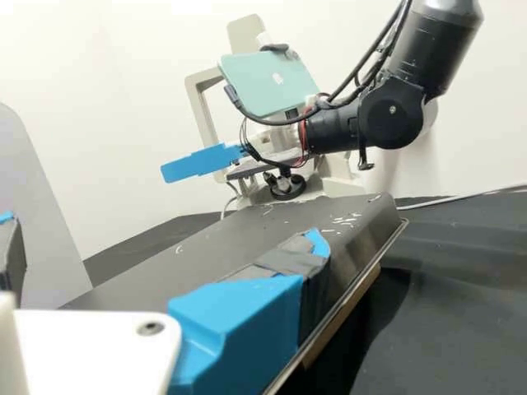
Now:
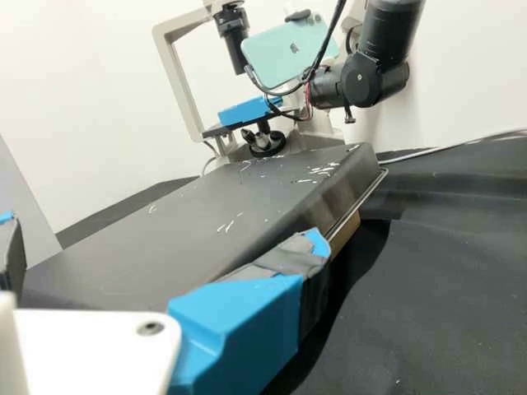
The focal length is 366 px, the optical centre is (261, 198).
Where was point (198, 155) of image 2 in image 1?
[219, 194]
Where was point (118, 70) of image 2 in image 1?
[148, 111]
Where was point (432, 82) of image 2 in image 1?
[450, 134]
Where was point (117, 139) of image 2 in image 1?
[141, 175]
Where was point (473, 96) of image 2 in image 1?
[492, 149]
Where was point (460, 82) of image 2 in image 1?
[478, 135]
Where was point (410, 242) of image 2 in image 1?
[432, 294]
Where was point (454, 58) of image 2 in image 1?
[472, 112]
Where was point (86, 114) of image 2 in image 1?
[115, 151]
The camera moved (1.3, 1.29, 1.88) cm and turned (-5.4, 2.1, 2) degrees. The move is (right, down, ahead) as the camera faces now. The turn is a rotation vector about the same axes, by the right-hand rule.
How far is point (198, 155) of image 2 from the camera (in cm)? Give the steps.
Same point in image 1: (219, 194)
Lens distortion: small
Without the rotation = (219, 194) rotated by (5.4, -2.1, -2) degrees = (204, 161)
Parallax in x = 204 - 198 = 6 px, too small to triangulate
Estimated depth ≈ 114.3 cm
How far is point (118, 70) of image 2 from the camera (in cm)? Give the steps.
Same point in image 1: (148, 111)
Lens distortion: small
Without the rotation = (148, 111) rotated by (5.4, -2.1, -2) degrees = (126, 77)
Parallax in x = 126 - 118 = 8 px, too small to triangulate
Estimated depth ≈ 114.9 cm
